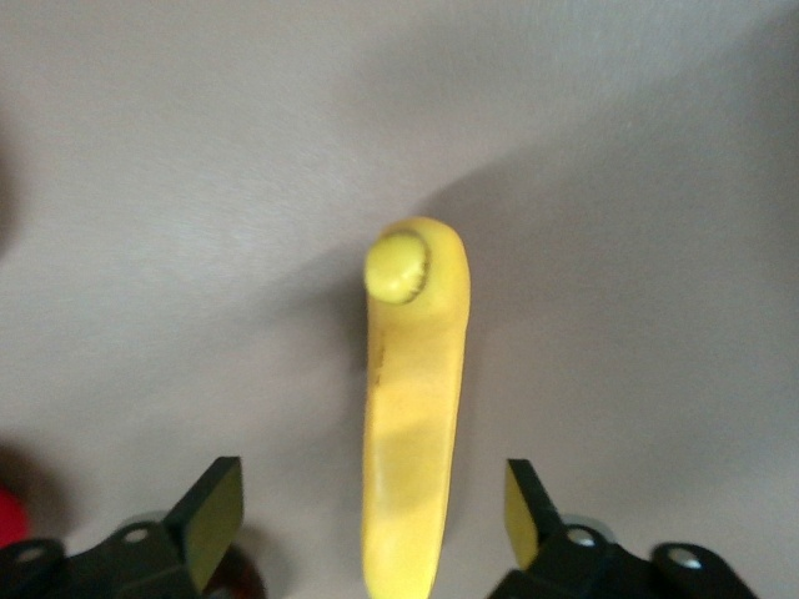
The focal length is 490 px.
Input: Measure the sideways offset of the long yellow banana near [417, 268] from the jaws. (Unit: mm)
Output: Right 14 mm.
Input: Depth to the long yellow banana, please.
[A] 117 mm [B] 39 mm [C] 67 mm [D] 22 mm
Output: [A] 117 mm
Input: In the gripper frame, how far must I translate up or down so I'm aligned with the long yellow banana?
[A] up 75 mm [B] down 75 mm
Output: [A] up 75 mm
